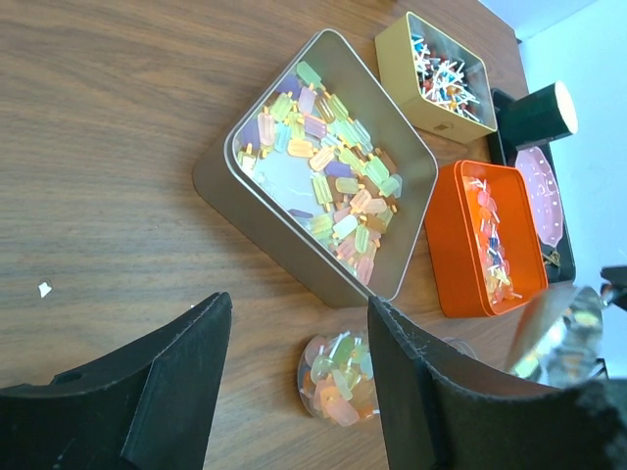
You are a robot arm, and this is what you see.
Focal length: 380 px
lateral correction for the metal tin at (222, 185): left
approach-axis distance from the fingertips to the metal tin at (222, 185) (millimeters): 122
fingertip distance (the orange tray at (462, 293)) (millimeters): 338
